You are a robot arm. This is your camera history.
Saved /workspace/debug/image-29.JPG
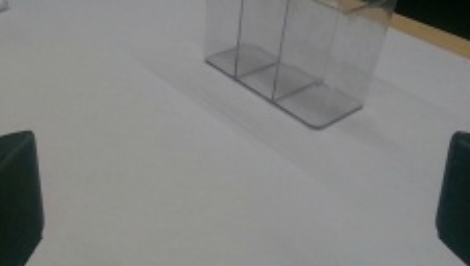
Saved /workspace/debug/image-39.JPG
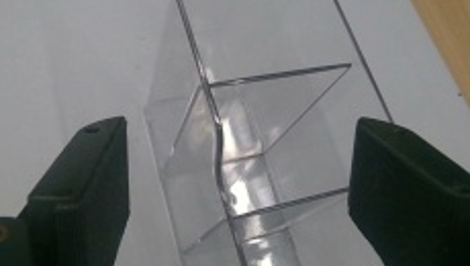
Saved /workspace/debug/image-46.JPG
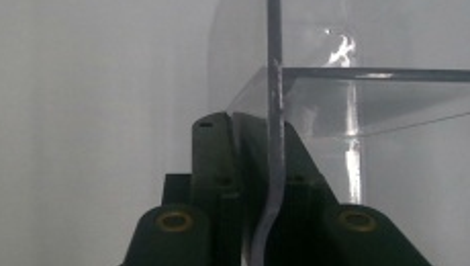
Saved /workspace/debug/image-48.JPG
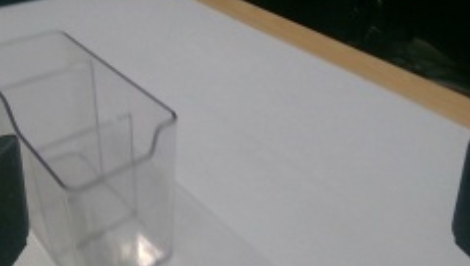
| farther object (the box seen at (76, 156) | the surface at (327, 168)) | The surface at (327, 168). |
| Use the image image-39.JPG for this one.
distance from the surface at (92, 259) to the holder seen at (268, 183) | 18 centimeters. |
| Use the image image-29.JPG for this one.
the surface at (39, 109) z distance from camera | 30 centimeters. |
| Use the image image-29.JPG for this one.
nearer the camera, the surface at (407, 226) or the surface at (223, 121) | The surface at (407, 226). |
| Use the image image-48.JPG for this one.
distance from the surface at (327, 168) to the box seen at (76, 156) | 20 centimeters. |
